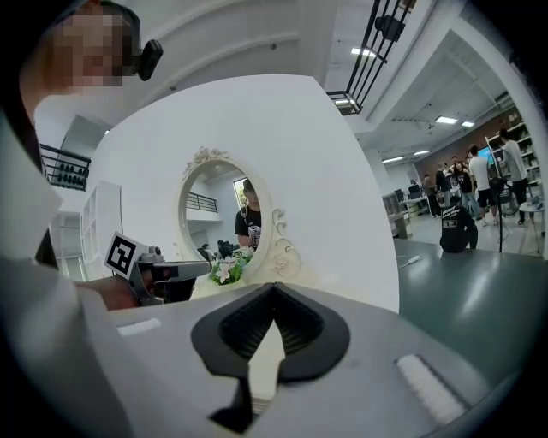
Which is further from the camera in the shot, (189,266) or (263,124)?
(263,124)

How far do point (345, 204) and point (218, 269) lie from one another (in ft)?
1.983

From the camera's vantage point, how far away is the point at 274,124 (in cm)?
59.7

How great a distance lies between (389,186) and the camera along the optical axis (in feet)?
10.671

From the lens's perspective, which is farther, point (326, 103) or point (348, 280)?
point (326, 103)

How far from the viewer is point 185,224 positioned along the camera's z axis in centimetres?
64.1

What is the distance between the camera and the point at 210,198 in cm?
65.0

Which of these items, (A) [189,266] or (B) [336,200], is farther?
(B) [336,200]

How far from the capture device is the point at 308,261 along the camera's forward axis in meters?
0.541

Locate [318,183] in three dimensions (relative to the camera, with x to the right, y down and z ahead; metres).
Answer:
(0.199, -0.160, 0.564)

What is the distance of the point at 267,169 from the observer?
0.579m

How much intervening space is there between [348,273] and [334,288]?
9.6 centimetres

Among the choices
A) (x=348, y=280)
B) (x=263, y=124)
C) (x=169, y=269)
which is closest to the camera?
(x=169, y=269)

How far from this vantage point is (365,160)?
0.565m

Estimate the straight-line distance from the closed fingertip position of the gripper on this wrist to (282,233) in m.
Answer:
0.450

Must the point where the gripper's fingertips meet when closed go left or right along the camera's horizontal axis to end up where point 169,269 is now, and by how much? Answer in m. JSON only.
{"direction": "left", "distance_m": 0.179}

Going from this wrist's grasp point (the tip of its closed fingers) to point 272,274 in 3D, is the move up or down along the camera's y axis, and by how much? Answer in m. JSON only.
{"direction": "down", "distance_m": 0.197}

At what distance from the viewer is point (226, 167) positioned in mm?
623

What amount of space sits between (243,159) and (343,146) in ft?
1.694

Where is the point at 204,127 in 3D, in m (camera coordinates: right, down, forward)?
(-0.418, -0.538, 0.619)

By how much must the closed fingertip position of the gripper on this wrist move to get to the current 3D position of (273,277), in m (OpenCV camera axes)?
(0.002, 0.214, 0.446)

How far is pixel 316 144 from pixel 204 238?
0.763 meters

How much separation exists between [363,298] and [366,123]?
3149 mm

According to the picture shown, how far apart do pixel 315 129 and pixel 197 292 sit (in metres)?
1.080

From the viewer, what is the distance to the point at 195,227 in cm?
65.0

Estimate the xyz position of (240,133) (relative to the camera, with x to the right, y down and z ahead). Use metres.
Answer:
(-0.182, -0.453, 0.600)

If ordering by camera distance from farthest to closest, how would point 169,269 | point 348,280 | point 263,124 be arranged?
point 263,124 > point 348,280 > point 169,269
